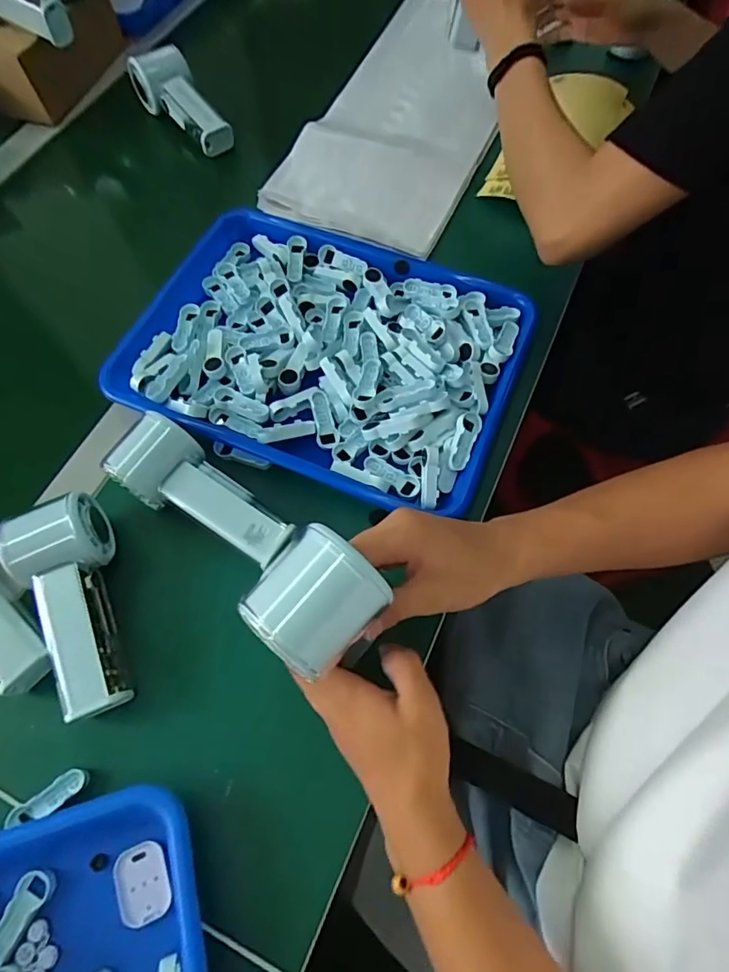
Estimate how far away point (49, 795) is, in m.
0.327
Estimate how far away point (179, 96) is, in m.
0.556
